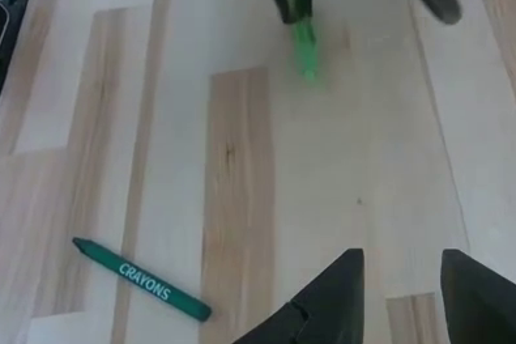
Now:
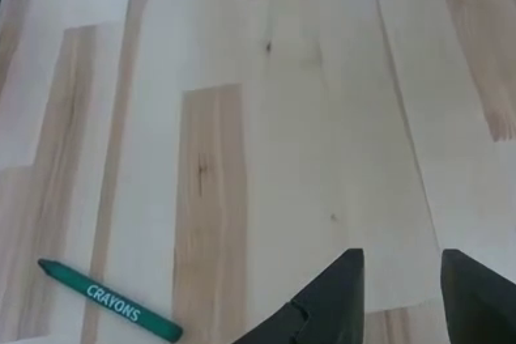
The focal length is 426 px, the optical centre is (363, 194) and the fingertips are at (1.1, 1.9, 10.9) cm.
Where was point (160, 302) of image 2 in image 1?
[190, 281]
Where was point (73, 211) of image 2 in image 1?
[105, 191]
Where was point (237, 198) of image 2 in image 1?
[264, 180]
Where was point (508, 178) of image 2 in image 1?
out of view
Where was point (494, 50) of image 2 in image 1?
out of view
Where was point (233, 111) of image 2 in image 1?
[260, 94]
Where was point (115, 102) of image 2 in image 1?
[144, 85]
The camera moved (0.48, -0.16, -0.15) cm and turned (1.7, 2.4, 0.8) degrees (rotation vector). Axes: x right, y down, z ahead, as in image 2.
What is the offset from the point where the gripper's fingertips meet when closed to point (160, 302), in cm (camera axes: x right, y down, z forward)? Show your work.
In image 1: (190, 281)
Lens distortion: small
Corrected for the turn = (190, 281) rotated by (-1.7, -2.4, -0.8) degrees = (169, 299)
Disparity in x = 169 − 160 = 9 px, too small to triangulate
Estimated depth ≈ 20.6 cm
Right of the camera = (x − centre x) × depth / focal length = (160 − 363) × 20.6 / 426 = -9.8 cm
Down from the camera = (y − centre y) × depth / focal length = (302 − 194) × 20.6 / 426 = 5.2 cm
From the fingertips = (right, down, depth) − fingertips = (-9.8, 5.2, 20.6) − (1.1, 1.9, 10.9) = (-10.9, 3.3, 9.7) cm
Would closing now pinch that exact spot? no
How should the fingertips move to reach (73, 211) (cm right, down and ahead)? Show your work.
In image 1: (105, 191)
Lens distortion: small
Corrected for the turn = (105, 191) rotated by (-1.7, -2.4, -0.8) degrees = (80, 208)
Disparity in x = 80 − 73 = 7 px, too small to triangulate
Estimated depth ≈ 23.2 cm
Right of the camera ≈ -16.0 cm
Down from the camera ≈ 0.9 cm
From the fingertips = (right, down, depth) − fingertips = (-16.0, 0.9, 23.2) − (1.1, 1.9, 10.9) = (-17.1, -1.0, 12.3) cm
Would closing now pinch that exact spot? no
